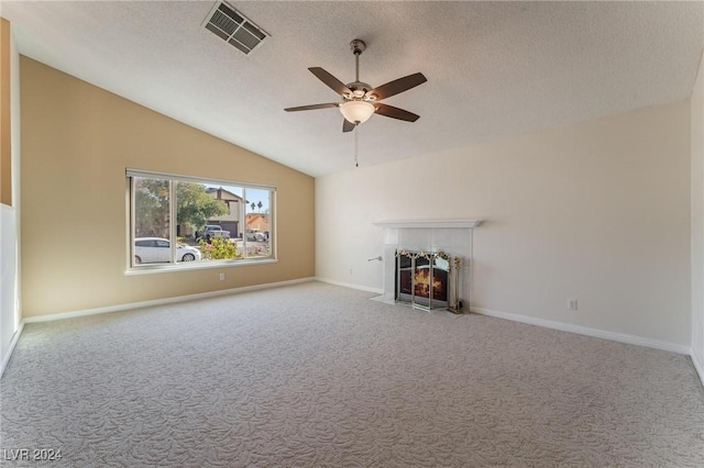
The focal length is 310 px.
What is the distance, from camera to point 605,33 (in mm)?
2305

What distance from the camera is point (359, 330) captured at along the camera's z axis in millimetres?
3777

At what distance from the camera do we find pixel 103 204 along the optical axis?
4.50 m

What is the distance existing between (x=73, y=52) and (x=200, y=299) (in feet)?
12.4

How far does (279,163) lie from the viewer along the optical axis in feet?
21.5

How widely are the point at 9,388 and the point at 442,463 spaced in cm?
320

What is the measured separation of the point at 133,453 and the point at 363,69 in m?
3.43

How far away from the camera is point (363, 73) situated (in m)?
3.11

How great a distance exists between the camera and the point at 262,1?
249 cm

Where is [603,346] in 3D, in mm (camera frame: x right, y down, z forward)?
(2632, 1181, 3209)

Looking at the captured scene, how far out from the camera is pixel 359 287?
6238mm

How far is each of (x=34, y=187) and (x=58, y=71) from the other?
1.58 metres

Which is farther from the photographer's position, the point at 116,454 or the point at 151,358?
the point at 151,358

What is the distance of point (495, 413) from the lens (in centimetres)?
207

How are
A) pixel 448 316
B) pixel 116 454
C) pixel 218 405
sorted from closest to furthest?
pixel 116 454 → pixel 218 405 → pixel 448 316

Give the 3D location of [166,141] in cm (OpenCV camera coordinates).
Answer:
(-305, -153, 504)

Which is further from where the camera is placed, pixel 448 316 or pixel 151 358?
pixel 448 316

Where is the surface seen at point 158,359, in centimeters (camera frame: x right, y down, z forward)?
(-183, 119, 290)

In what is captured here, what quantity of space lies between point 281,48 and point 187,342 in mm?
3219

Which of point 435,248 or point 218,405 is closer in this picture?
point 218,405

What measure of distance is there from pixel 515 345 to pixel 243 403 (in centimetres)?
272

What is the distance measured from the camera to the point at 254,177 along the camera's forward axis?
616cm

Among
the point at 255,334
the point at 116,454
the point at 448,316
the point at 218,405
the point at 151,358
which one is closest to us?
the point at 116,454
